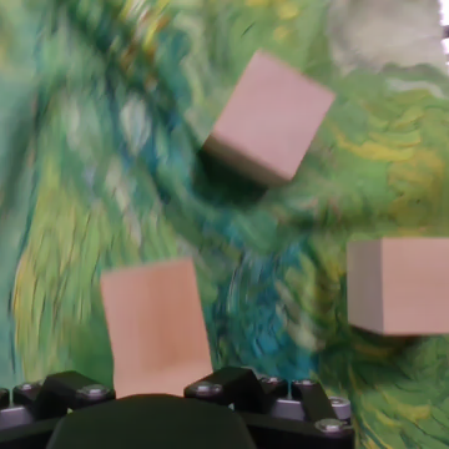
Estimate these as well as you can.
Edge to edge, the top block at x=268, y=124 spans 6 centimetres.
